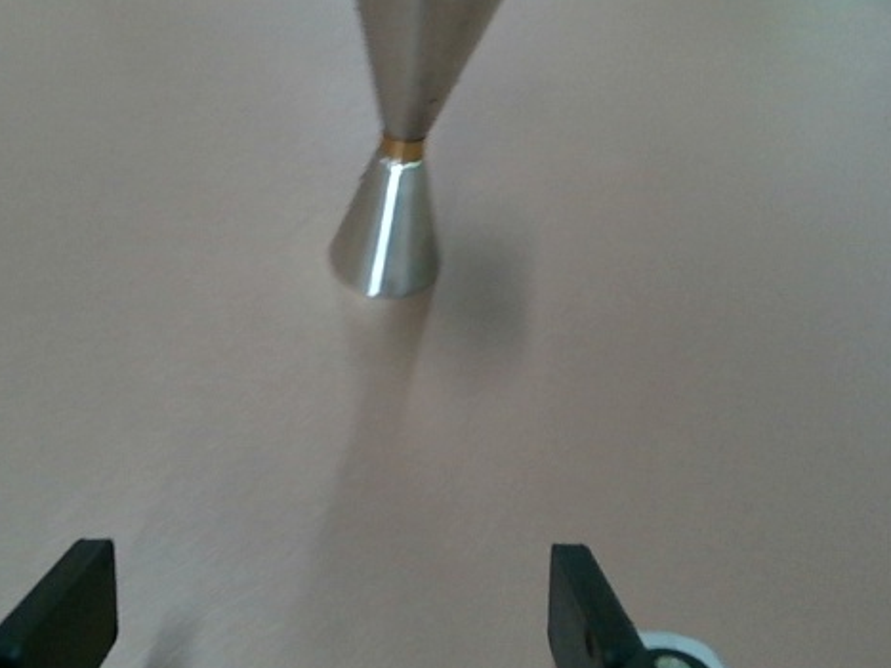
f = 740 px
(1) to reach the jigger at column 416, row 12 the gripper should move how much each direction in its frame
Solution: Right 1.9 centimeters, up 12.5 centimeters, forward 2.7 centimeters.
